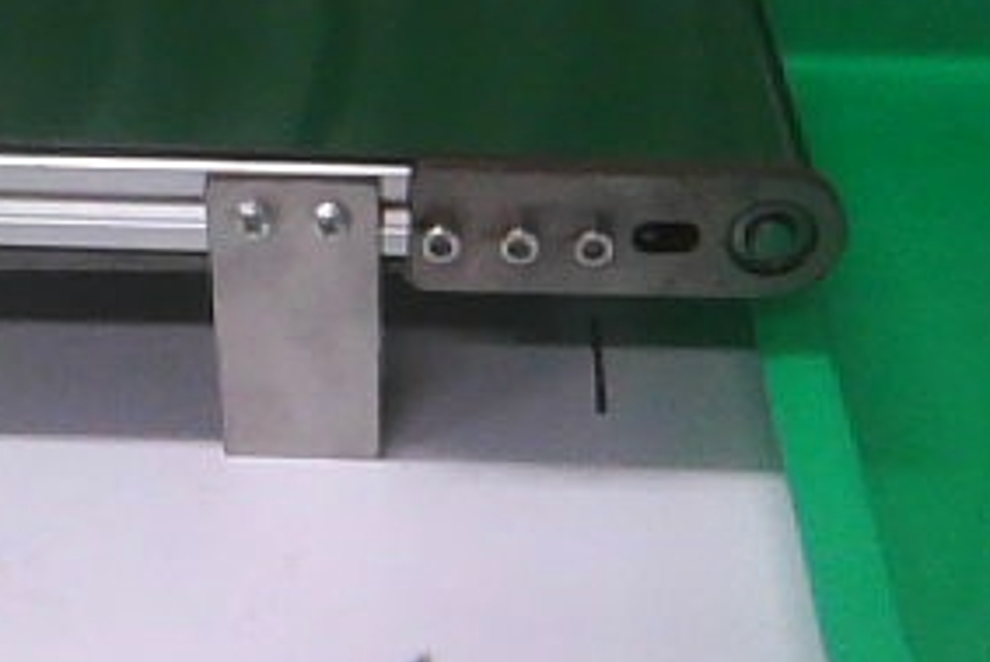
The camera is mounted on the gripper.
A grasp on the metal bracket at (292, 239) requires a jaw opening of about 1.3 in.
The metal bracket at (292, 239) is at a depth of 13.0 in.
